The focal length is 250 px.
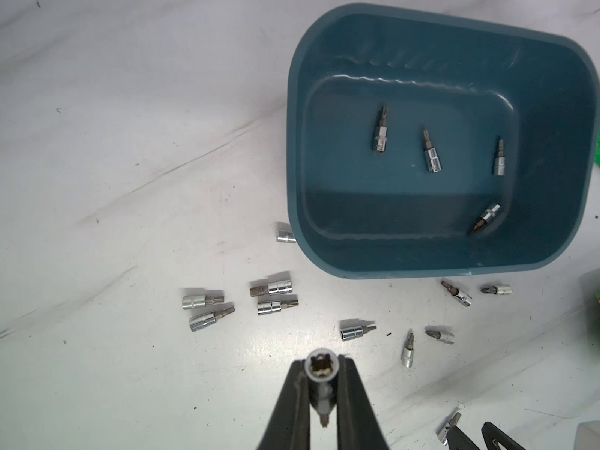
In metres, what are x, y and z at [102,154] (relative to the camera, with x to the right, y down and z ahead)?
(-0.151, -0.051, 0.200)

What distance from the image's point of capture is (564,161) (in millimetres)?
205

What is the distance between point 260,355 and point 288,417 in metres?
0.20

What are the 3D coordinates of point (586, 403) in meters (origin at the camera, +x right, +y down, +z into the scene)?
(0.398, 0.232, 0.332)

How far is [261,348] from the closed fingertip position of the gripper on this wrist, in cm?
16.8

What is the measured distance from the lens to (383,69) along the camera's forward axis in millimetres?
212

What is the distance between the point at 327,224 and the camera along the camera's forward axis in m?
0.23

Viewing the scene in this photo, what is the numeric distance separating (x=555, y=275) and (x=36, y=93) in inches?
20.48

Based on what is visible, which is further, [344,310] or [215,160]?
[344,310]

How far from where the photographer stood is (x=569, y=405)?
327 mm

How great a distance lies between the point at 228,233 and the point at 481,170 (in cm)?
25.2

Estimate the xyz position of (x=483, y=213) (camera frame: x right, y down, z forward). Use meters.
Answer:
(0.187, -0.011, 0.249)

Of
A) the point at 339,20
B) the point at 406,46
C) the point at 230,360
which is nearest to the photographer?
the point at 339,20

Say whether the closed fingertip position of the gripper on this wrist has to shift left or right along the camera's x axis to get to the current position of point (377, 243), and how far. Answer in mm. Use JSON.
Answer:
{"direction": "right", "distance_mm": 71}

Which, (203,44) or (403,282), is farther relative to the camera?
(403,282)

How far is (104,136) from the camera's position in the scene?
19.8cm

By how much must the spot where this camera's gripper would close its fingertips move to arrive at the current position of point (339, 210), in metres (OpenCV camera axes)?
(0.032, -0.063, 0.136)

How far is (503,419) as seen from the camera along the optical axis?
312 millimetres

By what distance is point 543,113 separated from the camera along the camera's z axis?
21.6 centimetres

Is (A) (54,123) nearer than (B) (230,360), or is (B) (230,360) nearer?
(A) (54,123)

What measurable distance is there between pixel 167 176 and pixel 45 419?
0.22 meters

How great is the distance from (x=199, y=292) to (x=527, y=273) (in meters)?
0.35

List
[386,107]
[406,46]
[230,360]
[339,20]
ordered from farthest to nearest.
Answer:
[230,360]
[386,107]
[406,46]
[339,20]

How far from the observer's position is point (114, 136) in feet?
0.65

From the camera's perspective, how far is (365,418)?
6.4cm

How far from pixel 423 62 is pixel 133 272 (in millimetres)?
292

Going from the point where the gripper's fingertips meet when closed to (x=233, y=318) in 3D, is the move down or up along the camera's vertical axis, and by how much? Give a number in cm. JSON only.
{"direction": "down", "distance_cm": 3.1}
